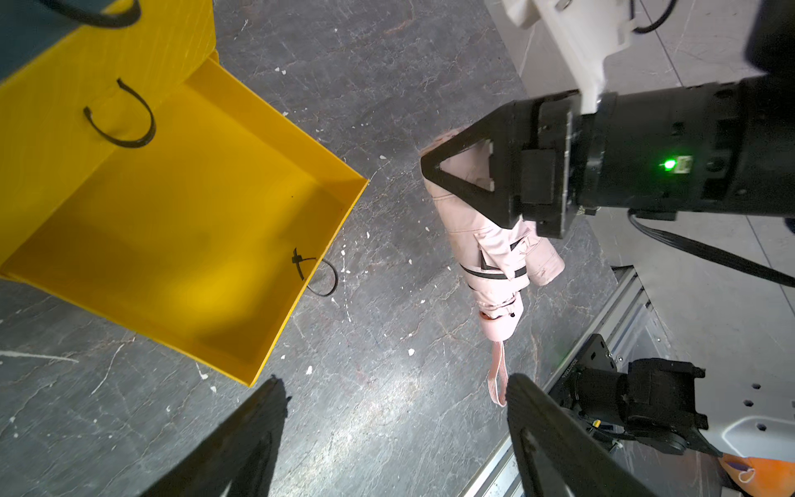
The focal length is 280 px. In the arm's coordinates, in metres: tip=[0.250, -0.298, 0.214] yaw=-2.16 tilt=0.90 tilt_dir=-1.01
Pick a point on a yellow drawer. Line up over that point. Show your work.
Yellow drawer: at (167, 245)
Spot straight below the gripper: (300, 359)
Offset right in the picture ≈ -0.119 m
Offset up in the picture ≈ 0.088 m
Picture right, in the arm's axes = (cos(yaw), sin(yaw)) = (cos(-2.16), sin(-2.16)) = (-0.556, -0.831)
Picture up, in the arm's axes = (-sin(yaw), cos(yaw)) = (0.831, -0.556)
Move = offset right × picture right + offset up × picture up = -0.119 × (-0.556, -0.831) + 0.088 × (0.831, -0.556) = (0.139, 0.050) m
New position = tip + move = (0.250, -0.298) + (0.139, 0.050) = (0.389, -0.248) m
Length of the move = √(0.139² + 0.050²) = 0.148 m
Already lined up (within 0.02 m)? 0.148 ≥ 0.02, so no
